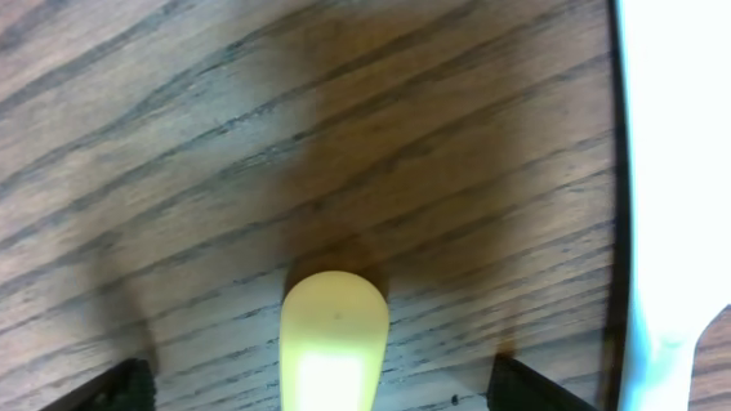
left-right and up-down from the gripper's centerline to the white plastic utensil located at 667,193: 65 mm to the right and 46 mm up.
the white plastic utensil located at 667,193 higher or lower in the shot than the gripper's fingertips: Higher.
